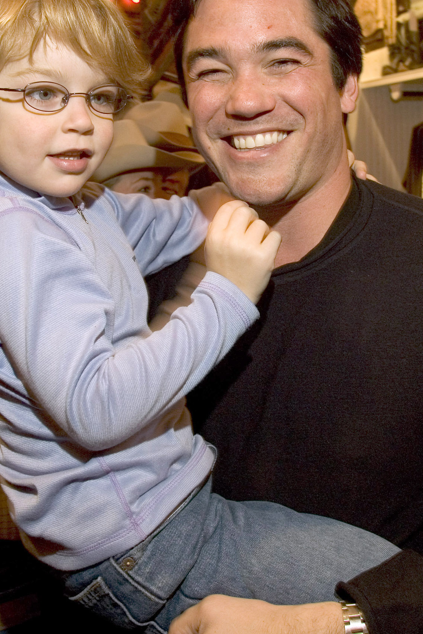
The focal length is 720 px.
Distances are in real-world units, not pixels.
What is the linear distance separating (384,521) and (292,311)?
0.42 meters

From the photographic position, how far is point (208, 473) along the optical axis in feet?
4.29

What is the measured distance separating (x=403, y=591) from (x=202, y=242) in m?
0.85

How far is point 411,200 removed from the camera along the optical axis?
1.46 metres

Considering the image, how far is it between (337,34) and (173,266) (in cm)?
64

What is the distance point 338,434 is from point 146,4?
120 inches

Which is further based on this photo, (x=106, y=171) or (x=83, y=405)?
(x=106, y=171)

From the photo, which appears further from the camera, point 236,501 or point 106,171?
point 106,171

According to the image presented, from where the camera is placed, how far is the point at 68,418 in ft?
3.46

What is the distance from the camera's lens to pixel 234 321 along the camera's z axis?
1149 millimetres

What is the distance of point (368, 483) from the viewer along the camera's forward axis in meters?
1.28

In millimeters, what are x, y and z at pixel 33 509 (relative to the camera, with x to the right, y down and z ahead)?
(-284, 306, 1183)

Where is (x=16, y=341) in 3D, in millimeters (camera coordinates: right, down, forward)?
(-287, 36, 1071)

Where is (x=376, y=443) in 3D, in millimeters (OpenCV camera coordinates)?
(289, 221, 1277)

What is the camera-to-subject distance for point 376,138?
18.1 ft

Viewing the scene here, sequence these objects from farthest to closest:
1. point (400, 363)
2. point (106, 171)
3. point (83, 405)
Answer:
point (106, 171)
point (400, 363)
point (83, 405)

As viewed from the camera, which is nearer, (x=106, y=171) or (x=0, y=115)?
(x=0, y=115)

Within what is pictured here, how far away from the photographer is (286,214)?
1530 millimetres

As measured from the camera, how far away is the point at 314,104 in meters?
1.46

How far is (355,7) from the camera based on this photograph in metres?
4.84

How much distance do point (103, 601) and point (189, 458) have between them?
0.87ft

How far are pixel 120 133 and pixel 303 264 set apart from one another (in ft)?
4.86

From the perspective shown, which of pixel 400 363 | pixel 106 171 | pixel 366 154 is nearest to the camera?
pixel 400 363
